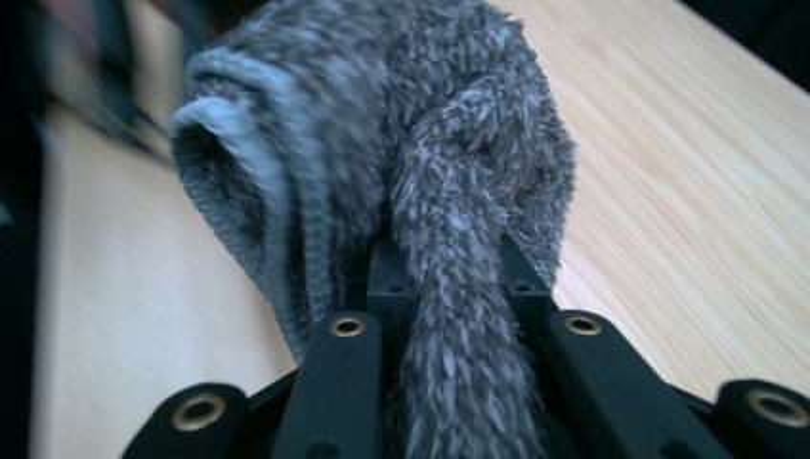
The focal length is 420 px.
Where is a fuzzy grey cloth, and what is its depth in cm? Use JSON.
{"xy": [369, 102], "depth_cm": 8.6}
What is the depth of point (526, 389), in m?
0.064
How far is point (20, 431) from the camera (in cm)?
16.4
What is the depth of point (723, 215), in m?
0.277
